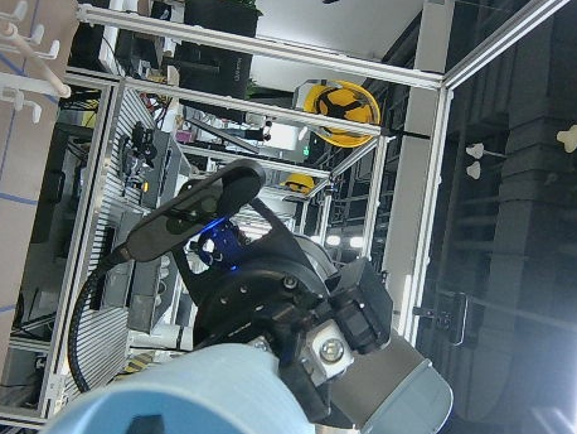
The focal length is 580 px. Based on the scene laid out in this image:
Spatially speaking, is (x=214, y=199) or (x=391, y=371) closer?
(x=214, y=199)

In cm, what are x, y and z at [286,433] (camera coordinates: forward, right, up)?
(16.3, -0.1, -6.0)

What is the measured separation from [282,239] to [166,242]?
0.07 metres

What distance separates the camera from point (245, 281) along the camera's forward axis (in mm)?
302

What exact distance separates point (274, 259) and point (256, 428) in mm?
173

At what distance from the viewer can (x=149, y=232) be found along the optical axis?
329 millimetres

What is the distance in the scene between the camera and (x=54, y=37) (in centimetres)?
127.4

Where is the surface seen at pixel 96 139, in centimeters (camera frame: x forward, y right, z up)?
(193.1, -63.2, 25.5)

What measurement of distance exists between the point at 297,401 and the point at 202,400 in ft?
0.21

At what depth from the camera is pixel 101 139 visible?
1.93 metres

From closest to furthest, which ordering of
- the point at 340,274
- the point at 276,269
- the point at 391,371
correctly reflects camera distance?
the point at 340,274, the point at 276,269, the point at 391,371

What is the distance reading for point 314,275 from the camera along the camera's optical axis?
0.32m

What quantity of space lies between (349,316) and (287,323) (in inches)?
1.23

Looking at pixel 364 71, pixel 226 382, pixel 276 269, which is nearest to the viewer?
pixel 226 382

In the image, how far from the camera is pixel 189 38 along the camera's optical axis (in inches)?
54.77

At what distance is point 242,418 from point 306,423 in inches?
2.15

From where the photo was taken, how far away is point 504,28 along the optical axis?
1.08 m

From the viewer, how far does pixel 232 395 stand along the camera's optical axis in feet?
0.52

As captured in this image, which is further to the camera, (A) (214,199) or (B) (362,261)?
(A) (214,199)

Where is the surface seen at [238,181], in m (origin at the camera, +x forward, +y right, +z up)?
(0.324, -0.028, 0.020)

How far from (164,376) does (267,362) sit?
5.7 cm

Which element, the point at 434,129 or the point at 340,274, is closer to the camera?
the point at 340,274

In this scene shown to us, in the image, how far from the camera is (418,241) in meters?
1.57
